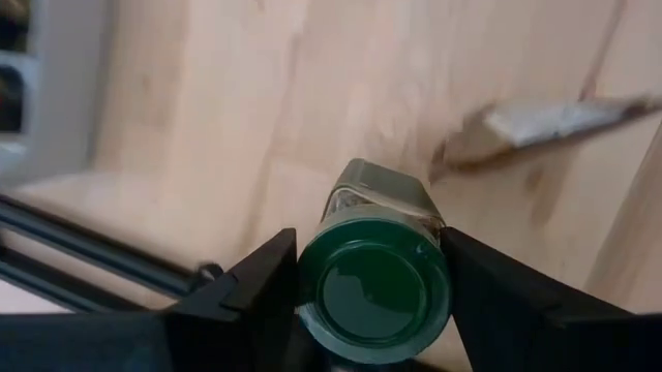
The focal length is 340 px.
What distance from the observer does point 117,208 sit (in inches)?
11.67

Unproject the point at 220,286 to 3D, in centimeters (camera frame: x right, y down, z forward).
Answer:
(-2.2, 1.9, 6.6)

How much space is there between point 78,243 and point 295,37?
10.07 inches

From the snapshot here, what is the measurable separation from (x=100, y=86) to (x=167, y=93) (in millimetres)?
67

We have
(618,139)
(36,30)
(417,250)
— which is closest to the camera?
(417,250)

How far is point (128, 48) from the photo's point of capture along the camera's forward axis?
0.271 metres

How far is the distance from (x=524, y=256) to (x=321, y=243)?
0.194 m

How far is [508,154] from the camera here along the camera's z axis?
0.219m

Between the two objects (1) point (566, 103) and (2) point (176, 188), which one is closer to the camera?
(1) point (566, 103)

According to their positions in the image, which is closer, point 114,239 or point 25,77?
point 25,77

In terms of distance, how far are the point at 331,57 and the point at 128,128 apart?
0.602ft

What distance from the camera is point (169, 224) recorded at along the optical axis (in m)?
0.286

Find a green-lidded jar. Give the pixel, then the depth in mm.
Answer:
(375,279), 85 mm

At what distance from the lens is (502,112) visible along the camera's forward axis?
21.6cm

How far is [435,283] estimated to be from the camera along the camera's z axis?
8.4 centimetres

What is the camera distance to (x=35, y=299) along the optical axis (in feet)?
1.012

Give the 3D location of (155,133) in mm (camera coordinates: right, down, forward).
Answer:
(-148, -46, 277)

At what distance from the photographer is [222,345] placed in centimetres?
4.9
